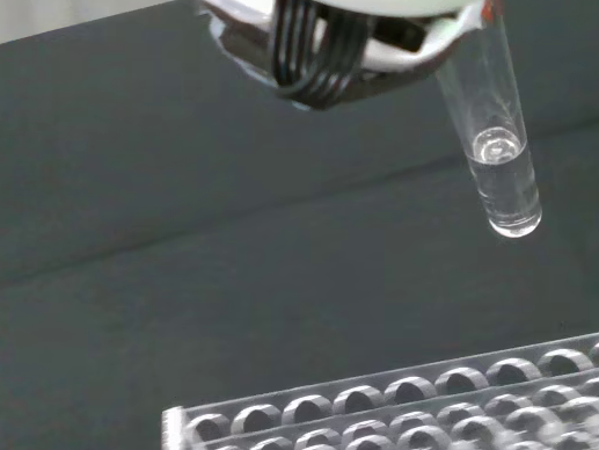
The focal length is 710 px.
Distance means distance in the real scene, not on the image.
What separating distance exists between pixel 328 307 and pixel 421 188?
0.384 feet

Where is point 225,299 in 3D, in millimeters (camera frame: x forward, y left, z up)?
(465, 48, -49)

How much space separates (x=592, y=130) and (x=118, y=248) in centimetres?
35.2

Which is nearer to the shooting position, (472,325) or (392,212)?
(472,325)

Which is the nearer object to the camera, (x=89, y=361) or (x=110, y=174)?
(x=89, y=361)

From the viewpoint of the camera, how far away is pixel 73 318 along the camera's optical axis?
1.563 ft

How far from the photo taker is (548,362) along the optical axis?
1.284 feet

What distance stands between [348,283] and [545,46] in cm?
28.1

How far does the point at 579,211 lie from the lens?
465 mm

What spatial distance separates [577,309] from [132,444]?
269 millimetres

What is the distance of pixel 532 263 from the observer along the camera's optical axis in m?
0.45

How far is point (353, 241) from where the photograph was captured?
479 millimetres

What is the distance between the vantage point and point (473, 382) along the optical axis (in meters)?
0.39

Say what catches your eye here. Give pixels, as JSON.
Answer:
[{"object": "tube", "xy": [498, 158]}]

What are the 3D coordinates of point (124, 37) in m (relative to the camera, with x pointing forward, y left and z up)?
(0.694, 0.170, 0.183)

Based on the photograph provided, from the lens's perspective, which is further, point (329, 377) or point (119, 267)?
point (119, 267)

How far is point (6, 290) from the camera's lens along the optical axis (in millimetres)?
502

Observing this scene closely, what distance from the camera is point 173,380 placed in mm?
432
